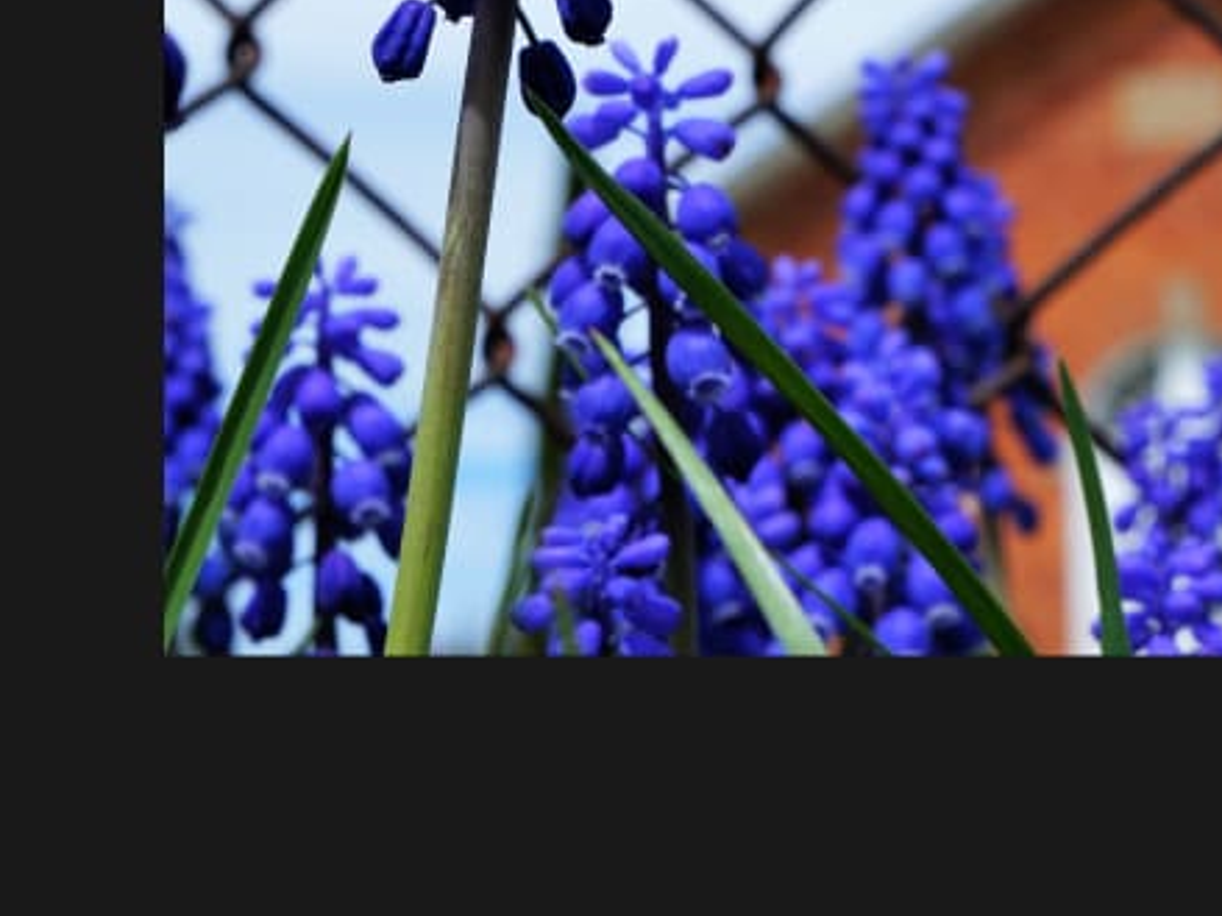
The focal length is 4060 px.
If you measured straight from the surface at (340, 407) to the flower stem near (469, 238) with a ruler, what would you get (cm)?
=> 8.8 centimeters
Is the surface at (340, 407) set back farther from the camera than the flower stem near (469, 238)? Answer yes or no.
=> yes
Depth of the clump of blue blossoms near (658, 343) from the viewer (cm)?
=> 41.7 centimeters
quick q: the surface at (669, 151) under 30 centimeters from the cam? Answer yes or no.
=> no
